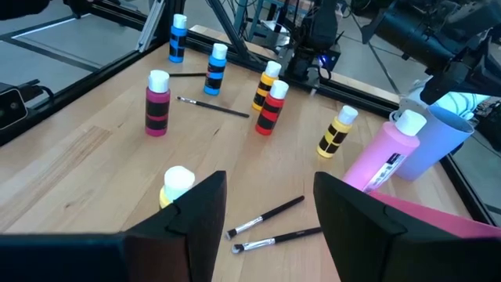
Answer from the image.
Prompt: For an observer opposite the camera and looking at it, does the yellow bottle @ (340,126) appear to the right of the pink black-banded bottle @ (157,90)?
Response: No.

Prompt: Quick one: tapping the pink black-banded bottle @ (157,90) to move it nearer the yellow bottle @ (340,126). left or right side, as seen in the image?
Response: Left.

